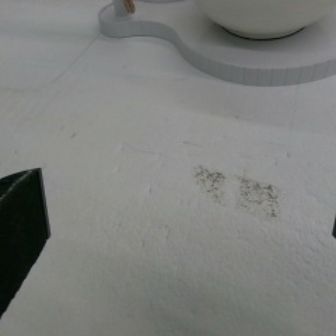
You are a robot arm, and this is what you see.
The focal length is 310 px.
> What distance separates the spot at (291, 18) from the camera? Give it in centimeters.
21 centimeters.
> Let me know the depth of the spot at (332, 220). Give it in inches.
6 inches.
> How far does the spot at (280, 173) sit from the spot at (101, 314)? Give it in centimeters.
12 centimeters.
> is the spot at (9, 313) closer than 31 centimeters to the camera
Yes.
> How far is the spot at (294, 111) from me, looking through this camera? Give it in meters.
0.21 meters.
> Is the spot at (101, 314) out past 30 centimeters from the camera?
No.
